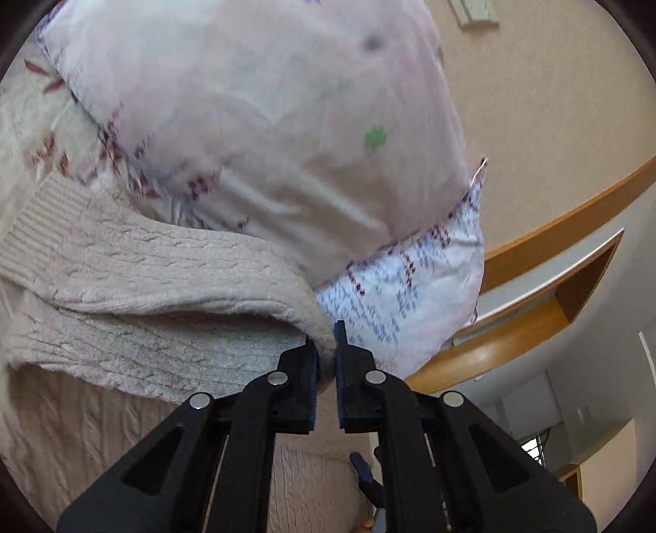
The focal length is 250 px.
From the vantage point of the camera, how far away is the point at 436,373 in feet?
5.08

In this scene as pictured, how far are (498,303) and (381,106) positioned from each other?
82.7 centimetres

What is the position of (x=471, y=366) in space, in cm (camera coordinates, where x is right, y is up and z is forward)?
(101.3, -69.0, 145.9)

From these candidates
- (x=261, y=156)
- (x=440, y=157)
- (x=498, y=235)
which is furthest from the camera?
(x=498, y=235)

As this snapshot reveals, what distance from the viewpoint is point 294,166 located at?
0.19 metres

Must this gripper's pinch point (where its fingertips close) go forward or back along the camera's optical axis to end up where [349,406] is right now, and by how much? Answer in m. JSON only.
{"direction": "back", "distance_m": 0.062}

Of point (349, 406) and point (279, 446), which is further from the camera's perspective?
point (279, 446)

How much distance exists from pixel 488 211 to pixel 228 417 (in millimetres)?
560

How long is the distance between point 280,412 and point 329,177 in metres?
0.19

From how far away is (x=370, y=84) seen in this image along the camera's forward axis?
15.6 cm

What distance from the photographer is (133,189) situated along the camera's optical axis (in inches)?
6.47

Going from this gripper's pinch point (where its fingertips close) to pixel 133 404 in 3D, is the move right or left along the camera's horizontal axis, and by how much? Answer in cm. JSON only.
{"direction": "left", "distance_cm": 12.0}

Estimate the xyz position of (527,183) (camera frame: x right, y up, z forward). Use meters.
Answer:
(0.434, 0.182, 0.392)

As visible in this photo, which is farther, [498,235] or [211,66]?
[498,235]

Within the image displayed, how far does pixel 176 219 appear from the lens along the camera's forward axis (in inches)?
8.27

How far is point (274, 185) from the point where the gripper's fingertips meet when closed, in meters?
0.13

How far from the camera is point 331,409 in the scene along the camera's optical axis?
1.121 feet

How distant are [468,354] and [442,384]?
28.4cm

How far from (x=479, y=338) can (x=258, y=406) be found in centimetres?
191.5

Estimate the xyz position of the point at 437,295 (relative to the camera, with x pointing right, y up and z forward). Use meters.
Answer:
(0.208, -0.052, 0.439)

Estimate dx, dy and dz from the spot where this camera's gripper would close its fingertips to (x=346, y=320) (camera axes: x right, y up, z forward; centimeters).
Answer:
(3.0, -4.3, 23.9)

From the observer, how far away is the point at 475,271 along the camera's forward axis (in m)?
0.48

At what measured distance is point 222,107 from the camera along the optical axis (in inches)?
5.37

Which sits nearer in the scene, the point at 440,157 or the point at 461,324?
the point at 440,157

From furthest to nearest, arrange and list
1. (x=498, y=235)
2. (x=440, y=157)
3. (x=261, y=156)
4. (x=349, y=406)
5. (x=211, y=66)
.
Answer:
(x=498, y=235), (x=440, y=157), (x=261, y=156), (x=211, y=66), (x=349, y=406)

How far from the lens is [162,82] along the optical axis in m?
0.11

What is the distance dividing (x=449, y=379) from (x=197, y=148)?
1.85 m
